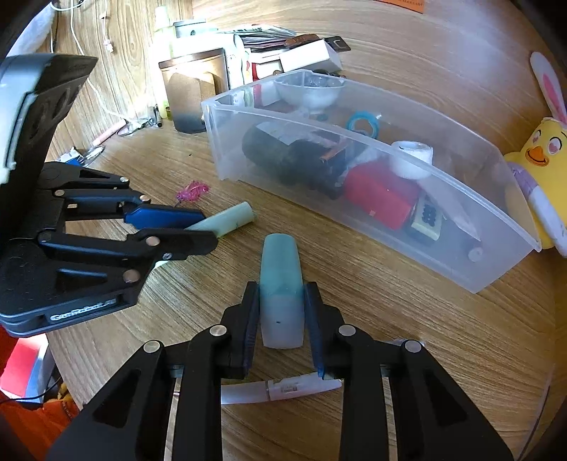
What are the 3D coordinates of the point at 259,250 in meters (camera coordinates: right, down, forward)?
(-0.014, 0.011, 0.147)

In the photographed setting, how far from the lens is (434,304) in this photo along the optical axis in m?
0.117

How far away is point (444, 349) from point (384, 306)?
0.056 meters

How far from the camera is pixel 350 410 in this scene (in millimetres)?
43

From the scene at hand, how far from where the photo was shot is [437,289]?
0.124 m

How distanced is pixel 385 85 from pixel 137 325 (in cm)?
40.9

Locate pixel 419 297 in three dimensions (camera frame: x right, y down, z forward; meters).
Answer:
(0.094, 0.042, 0.122)

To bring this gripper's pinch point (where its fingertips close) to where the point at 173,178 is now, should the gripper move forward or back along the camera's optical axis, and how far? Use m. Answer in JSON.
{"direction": "forward", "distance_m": 0.072}

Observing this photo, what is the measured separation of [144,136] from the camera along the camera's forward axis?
27.8cm

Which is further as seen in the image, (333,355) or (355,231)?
(355,231)

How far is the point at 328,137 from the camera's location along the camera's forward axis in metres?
0.108

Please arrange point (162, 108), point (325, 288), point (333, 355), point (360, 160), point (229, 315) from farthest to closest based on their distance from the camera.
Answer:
point (162, 108) > point (325, 288) > point (360, 160) > point (229, 315) > point (333, 355)

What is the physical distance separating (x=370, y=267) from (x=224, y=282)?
0.096 meters

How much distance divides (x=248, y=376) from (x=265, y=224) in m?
0.104

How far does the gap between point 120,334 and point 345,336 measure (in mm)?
138

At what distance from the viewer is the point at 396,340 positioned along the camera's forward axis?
106mm

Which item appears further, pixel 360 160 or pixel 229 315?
pixel 360 160

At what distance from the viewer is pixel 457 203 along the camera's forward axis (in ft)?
0.286

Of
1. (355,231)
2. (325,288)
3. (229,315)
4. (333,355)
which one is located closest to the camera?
(333,355)

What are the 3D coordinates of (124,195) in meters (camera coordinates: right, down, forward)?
(-0.101, -0.025, 0.114)

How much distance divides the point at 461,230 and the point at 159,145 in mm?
334

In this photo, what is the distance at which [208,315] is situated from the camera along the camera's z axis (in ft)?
0.390

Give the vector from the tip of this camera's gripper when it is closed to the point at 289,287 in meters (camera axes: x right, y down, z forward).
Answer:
(0.004, -0.009, -0.018)

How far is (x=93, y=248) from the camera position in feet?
0.242

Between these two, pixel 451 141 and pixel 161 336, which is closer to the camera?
pixel 161 336

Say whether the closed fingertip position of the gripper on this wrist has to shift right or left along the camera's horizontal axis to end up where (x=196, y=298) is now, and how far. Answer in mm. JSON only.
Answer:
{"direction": "left", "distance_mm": 54}

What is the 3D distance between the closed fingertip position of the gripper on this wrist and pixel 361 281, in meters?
0.052
